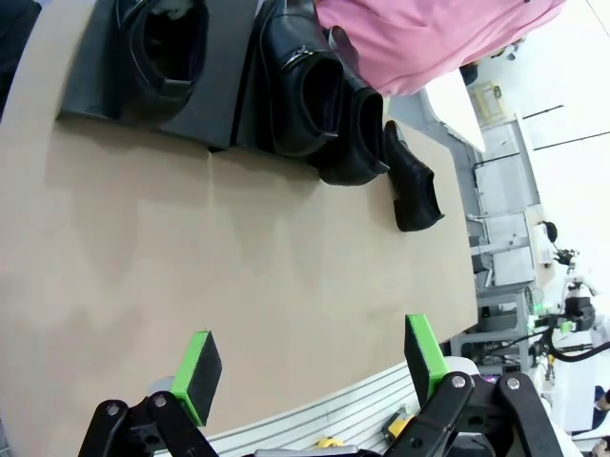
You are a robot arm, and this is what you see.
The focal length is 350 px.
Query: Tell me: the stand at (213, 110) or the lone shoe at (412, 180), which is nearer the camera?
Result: the stand
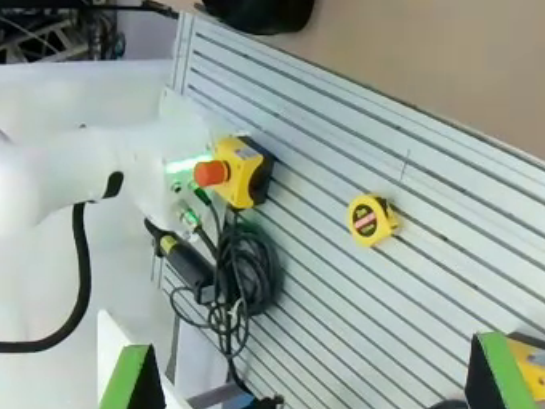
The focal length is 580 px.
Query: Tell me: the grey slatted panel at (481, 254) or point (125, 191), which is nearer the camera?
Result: the grey slatted panel at (481, 254)
